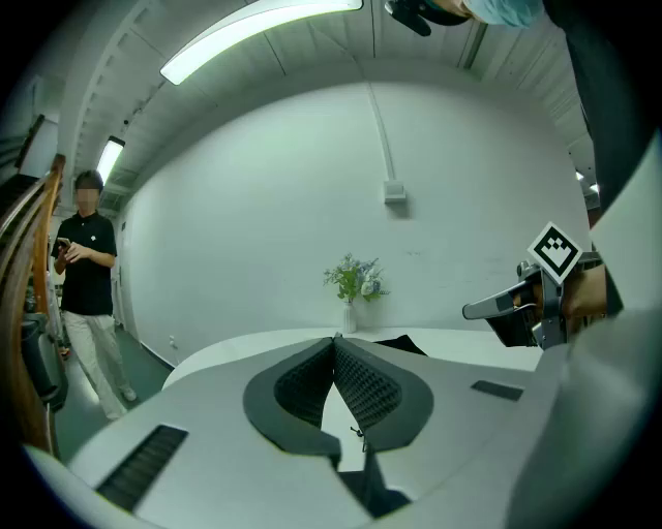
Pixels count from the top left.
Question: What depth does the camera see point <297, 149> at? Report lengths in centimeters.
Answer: about 75.5 centimeters

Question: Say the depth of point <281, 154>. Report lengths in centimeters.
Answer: about 77.2 centimeters

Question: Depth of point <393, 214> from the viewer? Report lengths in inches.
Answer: about 25.7 inches

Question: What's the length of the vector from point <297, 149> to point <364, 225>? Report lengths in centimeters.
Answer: about 59.0 centimeters

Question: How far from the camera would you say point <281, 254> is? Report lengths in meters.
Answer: about 0.743 meters

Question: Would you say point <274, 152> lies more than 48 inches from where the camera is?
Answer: no

